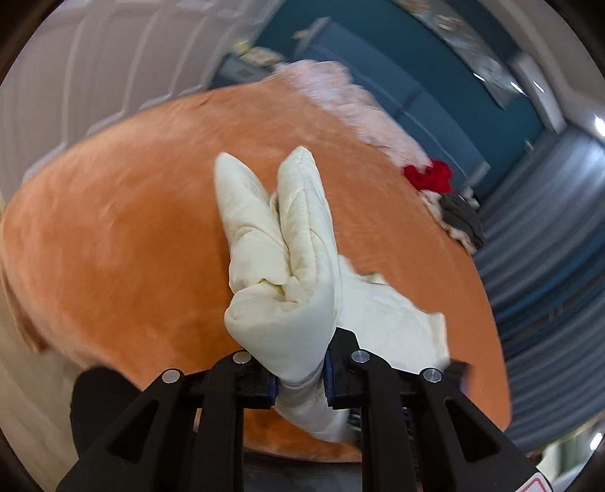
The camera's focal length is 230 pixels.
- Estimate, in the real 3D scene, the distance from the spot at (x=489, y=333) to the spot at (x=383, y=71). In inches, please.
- 73.9 in
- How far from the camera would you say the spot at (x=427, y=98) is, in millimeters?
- 1398 mm
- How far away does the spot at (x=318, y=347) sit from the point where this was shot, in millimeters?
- 82 mm
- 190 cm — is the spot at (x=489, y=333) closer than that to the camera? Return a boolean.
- True
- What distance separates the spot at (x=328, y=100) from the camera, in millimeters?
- 1189 mm
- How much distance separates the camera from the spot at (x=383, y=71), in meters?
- 1.320 m
